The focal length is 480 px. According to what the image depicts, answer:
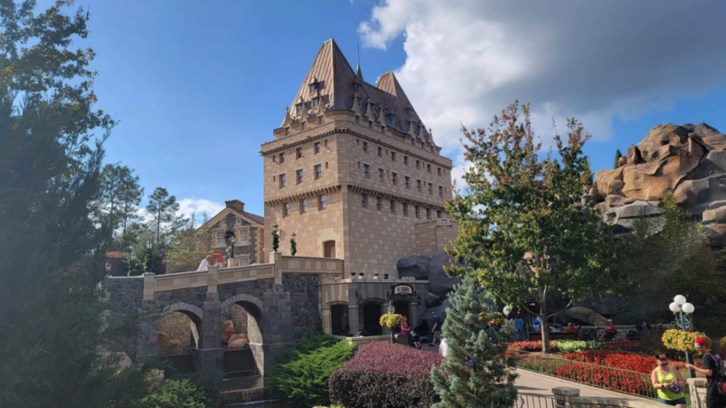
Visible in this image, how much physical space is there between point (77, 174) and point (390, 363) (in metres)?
13.9

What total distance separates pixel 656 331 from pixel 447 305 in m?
14.9

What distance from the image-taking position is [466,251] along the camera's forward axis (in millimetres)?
23859

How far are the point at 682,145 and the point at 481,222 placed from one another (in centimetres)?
2508

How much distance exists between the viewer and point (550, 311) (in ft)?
123

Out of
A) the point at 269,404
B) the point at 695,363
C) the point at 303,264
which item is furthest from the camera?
the point at 303,264

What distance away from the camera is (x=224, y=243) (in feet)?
162

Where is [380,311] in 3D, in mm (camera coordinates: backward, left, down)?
(-38008, -1405, 8603)

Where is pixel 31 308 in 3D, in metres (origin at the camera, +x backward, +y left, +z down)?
(-9.46, 6.53, 2.06)

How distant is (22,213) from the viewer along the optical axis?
10360mm

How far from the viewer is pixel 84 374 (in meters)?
9.96

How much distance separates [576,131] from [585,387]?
11901 millimetres

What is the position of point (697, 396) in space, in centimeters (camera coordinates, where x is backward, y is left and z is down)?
(-1145, -810, 466)

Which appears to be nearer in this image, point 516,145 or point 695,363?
point 695,363

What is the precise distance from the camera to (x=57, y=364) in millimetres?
9485

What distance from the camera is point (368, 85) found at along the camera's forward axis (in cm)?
4995

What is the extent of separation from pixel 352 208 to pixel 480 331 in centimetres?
2868

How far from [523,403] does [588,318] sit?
21527mm

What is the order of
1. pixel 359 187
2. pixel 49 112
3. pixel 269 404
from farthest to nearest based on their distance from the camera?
pixel 359 187 → pixel 269 404 → pixel 49 112

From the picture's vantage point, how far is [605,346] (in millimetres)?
22937

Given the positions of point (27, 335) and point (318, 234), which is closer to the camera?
point (27, 335)

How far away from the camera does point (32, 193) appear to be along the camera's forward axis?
421 inches
